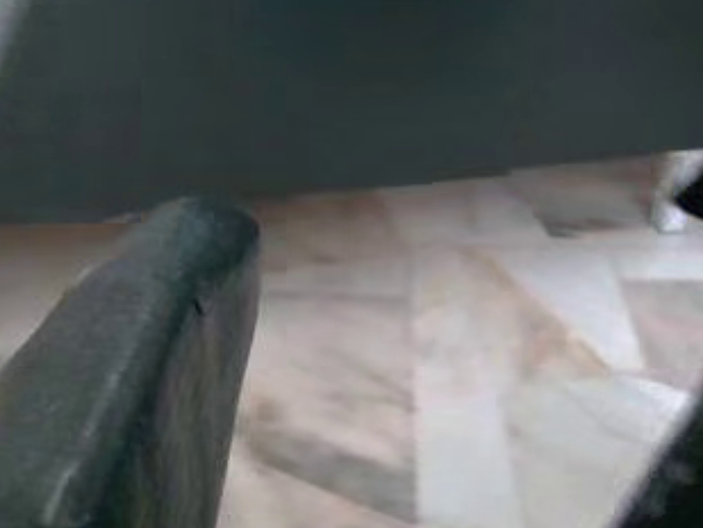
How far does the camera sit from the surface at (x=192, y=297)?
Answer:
3.0 in.
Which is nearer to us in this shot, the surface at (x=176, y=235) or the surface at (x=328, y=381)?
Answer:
The surface at (x=176, y=235).
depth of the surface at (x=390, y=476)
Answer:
40.2 in.
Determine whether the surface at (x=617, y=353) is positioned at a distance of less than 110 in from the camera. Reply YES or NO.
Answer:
YES.
